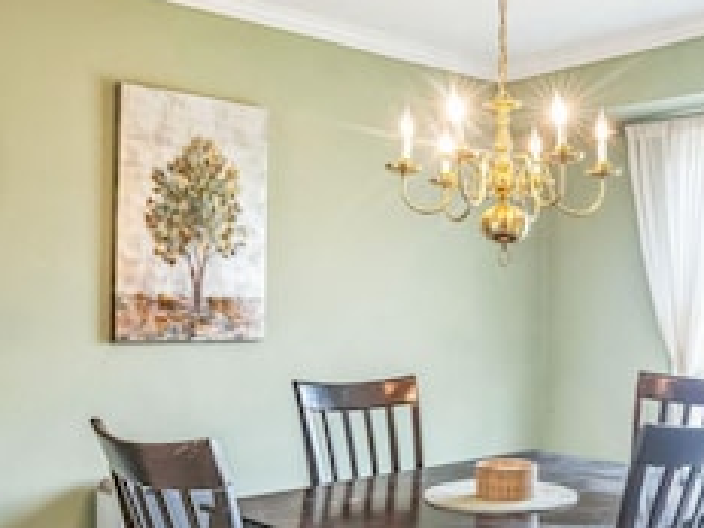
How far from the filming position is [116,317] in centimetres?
375

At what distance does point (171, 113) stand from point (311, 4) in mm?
781

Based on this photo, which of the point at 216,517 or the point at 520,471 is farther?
the point at 520,471

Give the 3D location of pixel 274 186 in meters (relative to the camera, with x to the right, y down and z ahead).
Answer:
(-0.31, -0.33, 4.21)

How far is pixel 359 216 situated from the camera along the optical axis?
4485 mm

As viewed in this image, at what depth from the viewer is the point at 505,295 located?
5.01 m

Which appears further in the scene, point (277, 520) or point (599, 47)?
point (599, 47)

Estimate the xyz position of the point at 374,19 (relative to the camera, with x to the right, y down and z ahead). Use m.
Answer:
(0.12, -1.08, 4.32)

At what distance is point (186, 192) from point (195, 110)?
33 cm

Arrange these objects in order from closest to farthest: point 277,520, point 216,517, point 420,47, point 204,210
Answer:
point 216,517 < point 277,520 < point 204,210 < point 420,47

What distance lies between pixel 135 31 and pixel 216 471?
8.27 feet

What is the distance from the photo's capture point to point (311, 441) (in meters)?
3.12

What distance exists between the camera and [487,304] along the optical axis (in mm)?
4928

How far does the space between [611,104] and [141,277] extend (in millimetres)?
2357

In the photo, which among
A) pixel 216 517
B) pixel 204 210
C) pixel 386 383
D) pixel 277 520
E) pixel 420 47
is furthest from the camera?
pixel 420 47

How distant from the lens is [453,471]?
3.05 m

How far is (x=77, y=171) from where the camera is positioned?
12.1 feet

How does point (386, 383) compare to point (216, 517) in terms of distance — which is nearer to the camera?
point (216, 517)

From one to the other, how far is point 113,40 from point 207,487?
2473 millimetres

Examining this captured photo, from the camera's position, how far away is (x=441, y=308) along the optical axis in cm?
475

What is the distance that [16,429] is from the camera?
139 inches

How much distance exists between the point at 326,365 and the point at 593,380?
4.97ft

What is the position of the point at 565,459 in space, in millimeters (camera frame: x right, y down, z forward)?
(746, 681, 3214)
